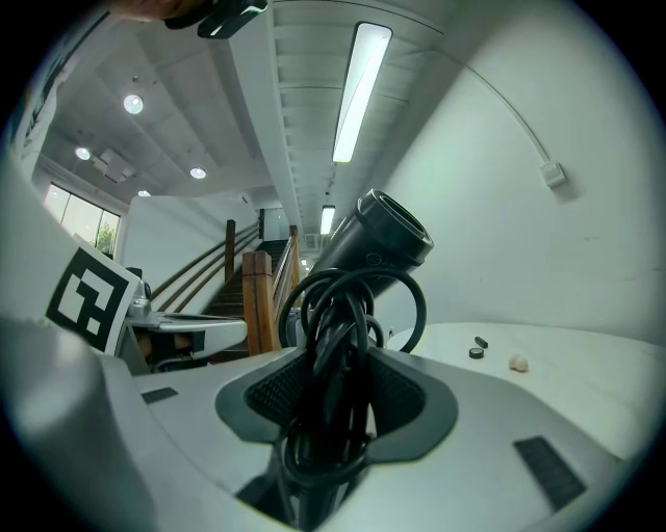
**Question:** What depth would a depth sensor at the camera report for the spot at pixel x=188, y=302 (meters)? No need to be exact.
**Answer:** 1.8

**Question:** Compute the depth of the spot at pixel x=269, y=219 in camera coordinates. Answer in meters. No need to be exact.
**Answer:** 4.6

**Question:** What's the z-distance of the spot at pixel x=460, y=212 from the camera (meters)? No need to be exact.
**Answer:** 0.8

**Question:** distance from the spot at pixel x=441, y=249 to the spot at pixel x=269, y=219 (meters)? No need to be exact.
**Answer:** 4.7

